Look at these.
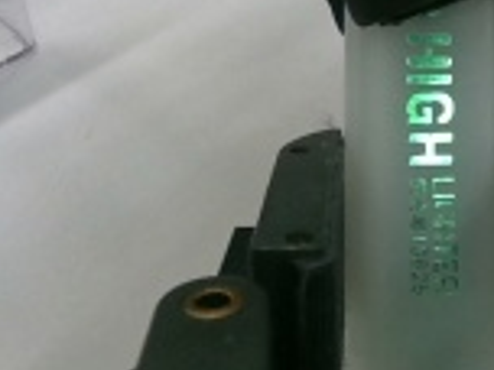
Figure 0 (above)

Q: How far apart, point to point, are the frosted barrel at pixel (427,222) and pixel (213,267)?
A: 128 mm.
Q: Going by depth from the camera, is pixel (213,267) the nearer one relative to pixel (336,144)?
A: Nope.
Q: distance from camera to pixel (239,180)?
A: 229 mm.
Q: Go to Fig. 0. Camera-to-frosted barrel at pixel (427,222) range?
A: 85 mm.
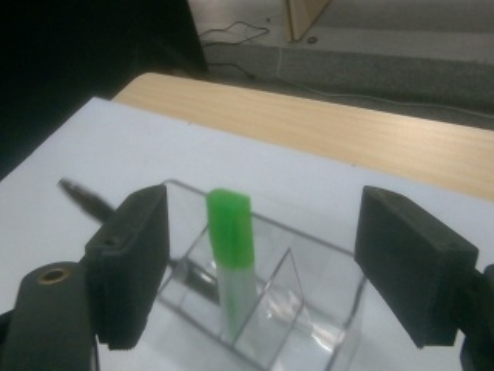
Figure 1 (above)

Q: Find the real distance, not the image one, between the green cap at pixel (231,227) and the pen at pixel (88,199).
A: 253 mm.
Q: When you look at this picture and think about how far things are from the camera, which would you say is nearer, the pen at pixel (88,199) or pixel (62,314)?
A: Pixel (62,314).
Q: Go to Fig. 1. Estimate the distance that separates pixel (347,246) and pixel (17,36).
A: 1044 mm.
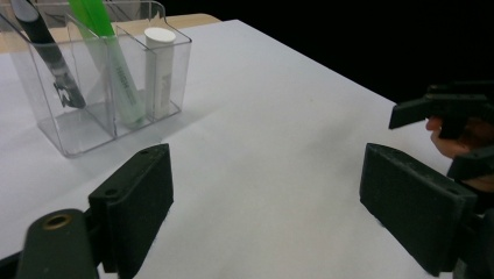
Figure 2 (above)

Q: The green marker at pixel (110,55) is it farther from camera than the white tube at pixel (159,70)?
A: Nope.
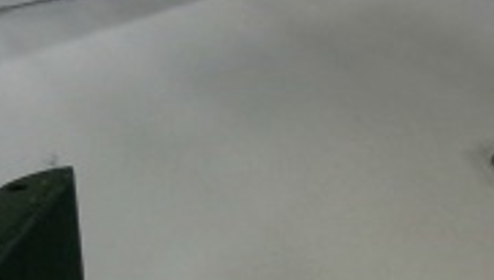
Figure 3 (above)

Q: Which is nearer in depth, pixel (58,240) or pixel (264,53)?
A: Pixel (58,240).
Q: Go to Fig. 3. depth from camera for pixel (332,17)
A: 321 mm.
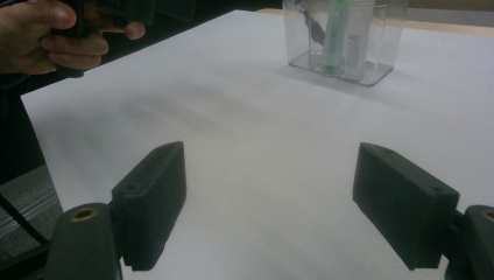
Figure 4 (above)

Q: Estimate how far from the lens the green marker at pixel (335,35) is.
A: 283 mm.
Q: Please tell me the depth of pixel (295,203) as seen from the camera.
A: 189 mm.
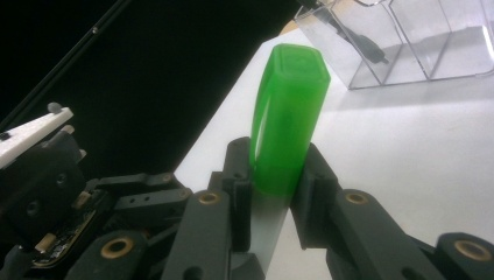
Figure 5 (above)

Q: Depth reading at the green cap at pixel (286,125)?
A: 73 mm.
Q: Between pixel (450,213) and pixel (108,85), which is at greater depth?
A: Pixel (108,85).
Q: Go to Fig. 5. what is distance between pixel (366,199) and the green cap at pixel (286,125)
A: 30 mm.
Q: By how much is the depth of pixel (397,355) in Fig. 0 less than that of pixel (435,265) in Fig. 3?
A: 125 mm.
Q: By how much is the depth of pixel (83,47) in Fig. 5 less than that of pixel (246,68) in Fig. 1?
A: 711 mm.
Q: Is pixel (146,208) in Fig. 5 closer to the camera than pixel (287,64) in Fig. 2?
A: Yep.
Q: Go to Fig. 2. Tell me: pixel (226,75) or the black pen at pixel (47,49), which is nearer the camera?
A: The black pen at pixel (47,49).
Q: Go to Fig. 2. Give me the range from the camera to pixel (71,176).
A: 201 mm.
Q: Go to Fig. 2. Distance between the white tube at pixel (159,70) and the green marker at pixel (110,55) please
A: 50 mm.
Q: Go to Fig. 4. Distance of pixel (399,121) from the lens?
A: 238 mm.
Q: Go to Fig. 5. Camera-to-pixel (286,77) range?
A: 67 mm.
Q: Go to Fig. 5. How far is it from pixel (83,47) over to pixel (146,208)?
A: 1129 mm.
